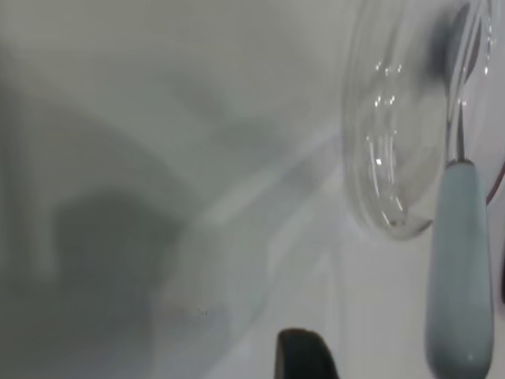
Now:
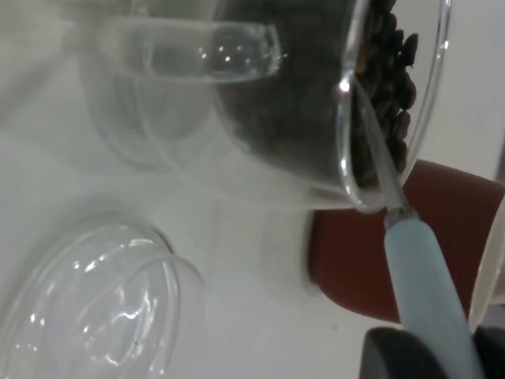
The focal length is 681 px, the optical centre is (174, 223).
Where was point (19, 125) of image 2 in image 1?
out of view
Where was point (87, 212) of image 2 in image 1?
out of view
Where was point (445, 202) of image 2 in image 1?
out of view
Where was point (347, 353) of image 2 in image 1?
out of view
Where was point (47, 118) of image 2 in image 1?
out of view
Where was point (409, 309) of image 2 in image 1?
out of view
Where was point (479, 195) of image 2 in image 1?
out of view
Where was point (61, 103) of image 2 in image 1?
out of view
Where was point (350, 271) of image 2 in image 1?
out of view
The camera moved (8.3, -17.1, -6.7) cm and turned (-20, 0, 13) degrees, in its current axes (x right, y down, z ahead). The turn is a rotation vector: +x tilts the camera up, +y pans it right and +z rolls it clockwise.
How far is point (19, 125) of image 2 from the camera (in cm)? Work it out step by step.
Same point in image 1: out of view, so can't triangulate
Depth: about 19.0 cm
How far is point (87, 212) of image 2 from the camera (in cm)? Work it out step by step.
Same point in image 1: out of view, so can't triangulate
Depth: about 22.1 cm
